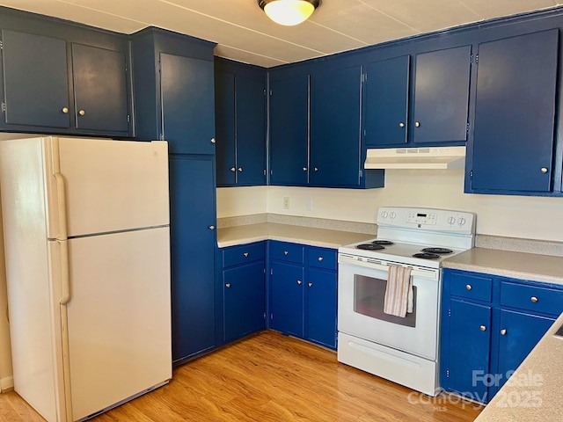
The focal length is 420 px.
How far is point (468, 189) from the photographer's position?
2836 mm

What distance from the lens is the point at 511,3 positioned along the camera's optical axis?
2369 millimetres

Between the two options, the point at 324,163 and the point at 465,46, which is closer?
the point at 465,46

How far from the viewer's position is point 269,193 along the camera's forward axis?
4.43 m

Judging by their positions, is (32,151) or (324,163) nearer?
(32,151)

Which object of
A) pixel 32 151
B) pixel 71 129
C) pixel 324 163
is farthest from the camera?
pixel 324 163

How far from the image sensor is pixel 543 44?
8.15 ft

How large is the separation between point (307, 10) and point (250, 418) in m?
2.31

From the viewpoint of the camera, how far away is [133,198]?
257 centimetres

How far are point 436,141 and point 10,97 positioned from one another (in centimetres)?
271

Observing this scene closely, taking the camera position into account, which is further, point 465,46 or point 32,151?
point 465,46

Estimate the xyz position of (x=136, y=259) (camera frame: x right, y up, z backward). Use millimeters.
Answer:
(-892, -301, -2619)

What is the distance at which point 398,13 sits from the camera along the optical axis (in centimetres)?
252

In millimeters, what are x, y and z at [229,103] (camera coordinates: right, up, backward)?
(-452, 931, -3668)

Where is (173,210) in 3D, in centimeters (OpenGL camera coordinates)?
(-76, 0, -299)

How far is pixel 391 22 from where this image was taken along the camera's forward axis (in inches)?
105

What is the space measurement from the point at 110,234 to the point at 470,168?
2.31 metres

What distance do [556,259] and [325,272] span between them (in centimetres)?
154

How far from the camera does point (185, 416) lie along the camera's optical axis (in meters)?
2.54

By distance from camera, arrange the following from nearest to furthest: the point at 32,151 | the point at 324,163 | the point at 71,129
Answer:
1. the point at 32,151
2. the point at 71,129
3. the point at 324,163

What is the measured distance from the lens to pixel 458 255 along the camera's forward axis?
2.80m

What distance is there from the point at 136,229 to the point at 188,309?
0.84 m

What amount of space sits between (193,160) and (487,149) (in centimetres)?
200
